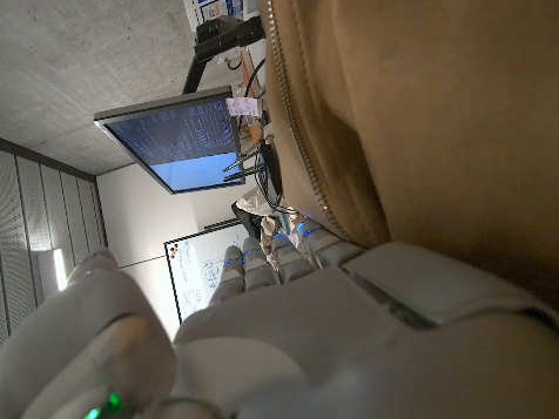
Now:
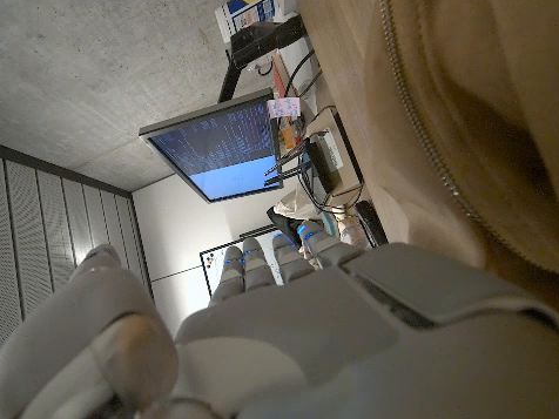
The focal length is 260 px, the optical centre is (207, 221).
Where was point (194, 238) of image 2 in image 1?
[158, 228]
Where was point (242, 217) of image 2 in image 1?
[208, 209]
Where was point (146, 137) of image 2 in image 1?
[101, 123]
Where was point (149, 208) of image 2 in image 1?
[114, 194]
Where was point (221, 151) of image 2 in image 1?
[182, 144]
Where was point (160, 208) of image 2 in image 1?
[125, 195]
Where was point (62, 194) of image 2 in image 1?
[16, 173]
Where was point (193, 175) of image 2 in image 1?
[154, 165]
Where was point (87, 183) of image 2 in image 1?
[47, 164]
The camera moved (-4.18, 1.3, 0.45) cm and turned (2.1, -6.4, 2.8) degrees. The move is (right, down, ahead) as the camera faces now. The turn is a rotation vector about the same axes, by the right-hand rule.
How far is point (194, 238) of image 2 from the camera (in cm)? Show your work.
Same point in image 1: (158, 228)
Lens distortion: small
Corrected for the turn = (158, 228) rotated by (-2.1, 6.4, -2.8) degrees = (188, 239)
Disparity in x = 188 - 194 = -6 px, too small to triangulate
Estimated depth: about 243.6 cm
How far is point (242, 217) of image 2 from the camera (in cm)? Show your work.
Same point in image 1: (208, 209)
Lens distortion: small
Corrected for the turn = (208, 209) rotated by (-2.1, 6.4, -2.8) degrees = (237, 218)
Disparity in x = 237 - 242 = -5 px, too small to triangulate
Estimated depth: about 229.3 cm
